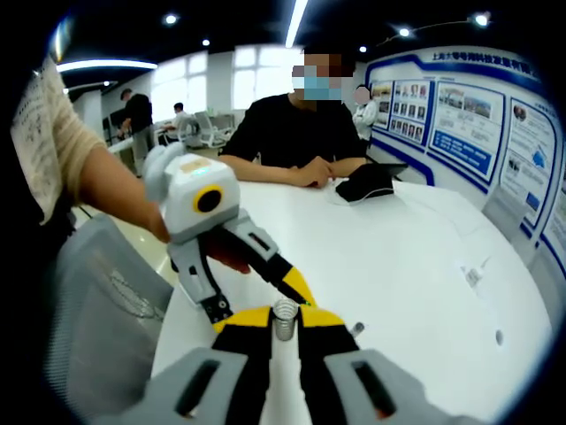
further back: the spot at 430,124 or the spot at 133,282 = The spot at 430,124
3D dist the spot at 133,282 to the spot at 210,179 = 0.20 meters
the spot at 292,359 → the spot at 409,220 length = 0.45 meters
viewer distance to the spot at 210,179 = 0.14 meters
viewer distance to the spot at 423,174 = 2.16 meters
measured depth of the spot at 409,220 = 0.43 meters
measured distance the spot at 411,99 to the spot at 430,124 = 0.62 meters
